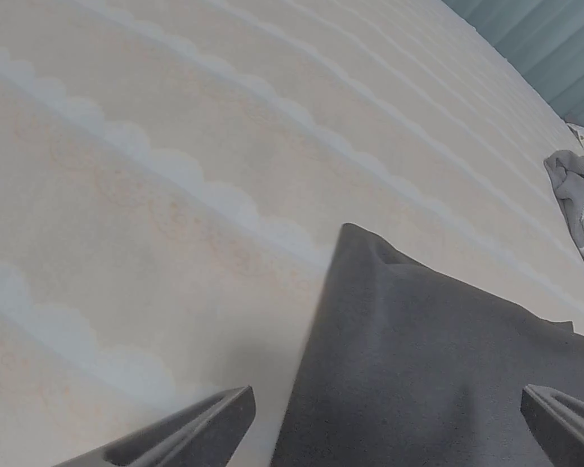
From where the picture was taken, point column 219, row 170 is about 5.4 in away.
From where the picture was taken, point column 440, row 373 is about 4.7 in away.
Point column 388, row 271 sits 5.4 in from the camera.
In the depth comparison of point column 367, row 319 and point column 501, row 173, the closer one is point column 367, row 319.
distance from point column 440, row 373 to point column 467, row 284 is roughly 2.4 in
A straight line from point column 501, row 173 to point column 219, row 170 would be 11.1 in long.
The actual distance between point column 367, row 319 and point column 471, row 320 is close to 2.8 in.
